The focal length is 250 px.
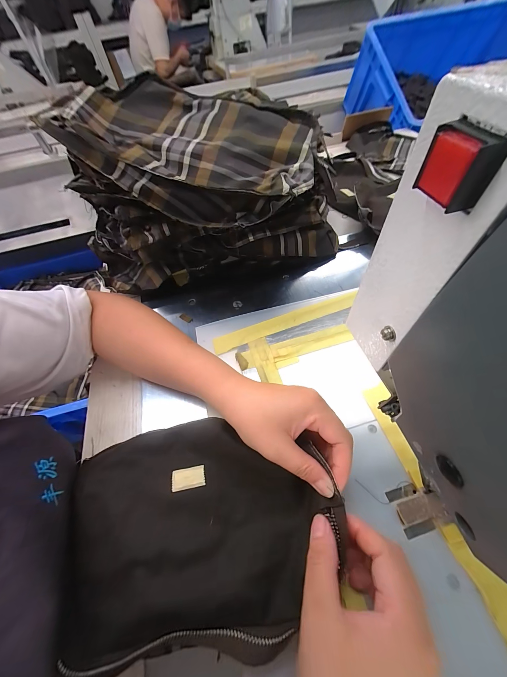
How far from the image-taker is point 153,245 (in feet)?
1.054

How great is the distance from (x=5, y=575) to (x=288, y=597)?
193 mm

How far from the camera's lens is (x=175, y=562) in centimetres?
19.8

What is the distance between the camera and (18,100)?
139.8 centimetres

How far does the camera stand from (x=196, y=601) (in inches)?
7.23

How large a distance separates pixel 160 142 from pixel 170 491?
0.356 m

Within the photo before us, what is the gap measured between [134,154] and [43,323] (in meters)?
0.190

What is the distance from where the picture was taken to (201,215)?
0.871ft

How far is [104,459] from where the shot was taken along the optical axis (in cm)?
24.6

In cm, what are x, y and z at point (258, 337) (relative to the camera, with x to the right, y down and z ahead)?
(0.6, -0.2, 31.9)

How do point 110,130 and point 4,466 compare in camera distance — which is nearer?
point 4,466

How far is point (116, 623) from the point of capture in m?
0.186

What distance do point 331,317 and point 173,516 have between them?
0.276m

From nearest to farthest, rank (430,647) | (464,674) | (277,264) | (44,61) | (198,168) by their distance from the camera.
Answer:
(430,647) < (464,674) < (198,168) < (277,264) < (44,61)

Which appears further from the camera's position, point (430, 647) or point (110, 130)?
point (110, 130)

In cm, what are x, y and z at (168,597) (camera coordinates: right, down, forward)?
(-6.4, 19.6, 18.6)

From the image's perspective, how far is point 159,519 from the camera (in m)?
0.215

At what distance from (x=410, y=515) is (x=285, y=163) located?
0.347 meters

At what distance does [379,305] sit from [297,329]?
186mm

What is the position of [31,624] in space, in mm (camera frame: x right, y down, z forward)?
(-144, 186, 160)

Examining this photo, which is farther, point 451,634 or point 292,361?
point 292,361

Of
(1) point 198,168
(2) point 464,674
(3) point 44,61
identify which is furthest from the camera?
(3) point 44,61

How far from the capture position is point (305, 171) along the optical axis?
0.242 metres
